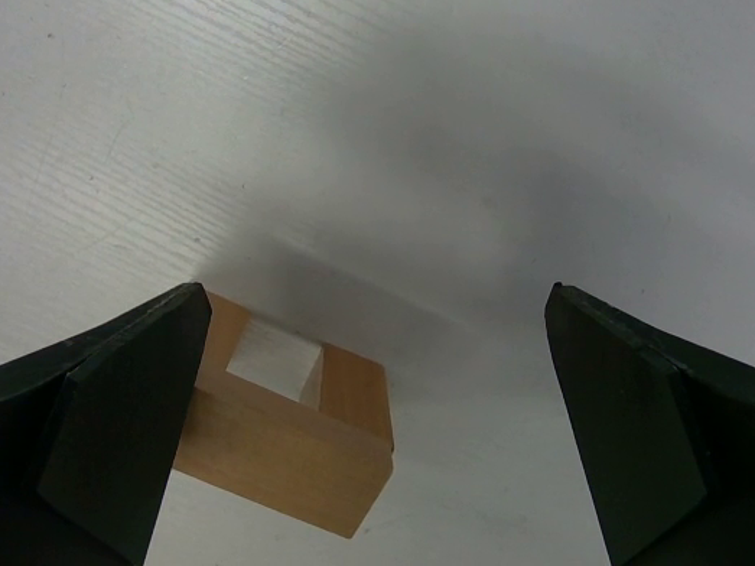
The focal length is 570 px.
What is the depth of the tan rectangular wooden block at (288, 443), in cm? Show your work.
True size ≈ 2.8 cm
Opposite edges: (263, 504), (303, 407)
Size in pixels = √((303 − 263)² + (504 − 407)²) = 105 px
Distance = focal length × true size ÷ size in pixels = 570 × 2.8 ÷ 105 = 15.2 cm
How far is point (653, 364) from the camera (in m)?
0.089
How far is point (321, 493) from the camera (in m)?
0.150
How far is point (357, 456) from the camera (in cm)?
14.9
